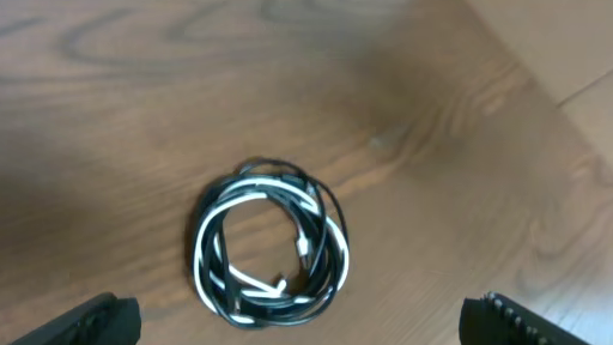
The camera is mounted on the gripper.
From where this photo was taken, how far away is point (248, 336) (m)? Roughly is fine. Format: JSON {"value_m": 0.29}
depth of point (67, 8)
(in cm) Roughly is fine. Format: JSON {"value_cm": 36}
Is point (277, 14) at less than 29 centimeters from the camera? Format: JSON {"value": false}
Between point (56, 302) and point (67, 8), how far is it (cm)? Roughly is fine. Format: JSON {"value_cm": 27}
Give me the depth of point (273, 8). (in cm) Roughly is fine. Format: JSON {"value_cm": 51}
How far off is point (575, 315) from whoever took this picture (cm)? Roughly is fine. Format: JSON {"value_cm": 49}
